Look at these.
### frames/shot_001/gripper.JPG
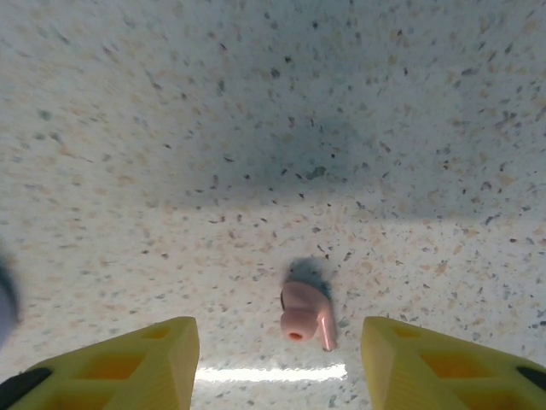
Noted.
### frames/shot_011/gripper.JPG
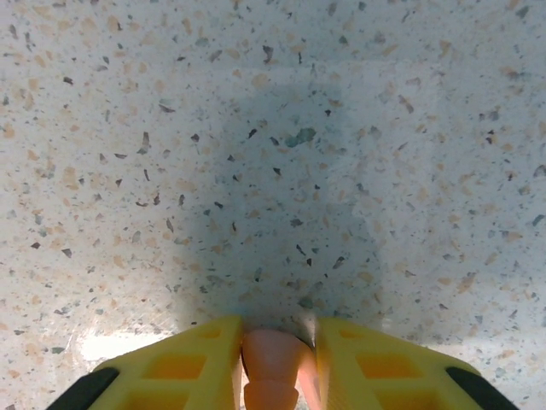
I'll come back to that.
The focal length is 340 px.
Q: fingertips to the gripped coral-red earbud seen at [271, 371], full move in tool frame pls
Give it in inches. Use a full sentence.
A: The displacement from the fingertips to the gripped coral-red earbud seen at [271, 371] in the end-effector frame is 0.1 in left, 0.1 in down and 0.4 in back.
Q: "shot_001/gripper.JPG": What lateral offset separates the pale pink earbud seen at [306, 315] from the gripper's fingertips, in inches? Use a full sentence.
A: The off-center distance of the pale pink earbud seen at [306, 315] from the gripper centerline is 0.4 in right.
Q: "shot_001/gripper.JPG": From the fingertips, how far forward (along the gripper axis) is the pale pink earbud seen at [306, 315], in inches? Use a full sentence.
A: Moving straight along its axis, the tool tip reaches the level of the pale pink earbud seen at [306, 315] after 0.8 in.
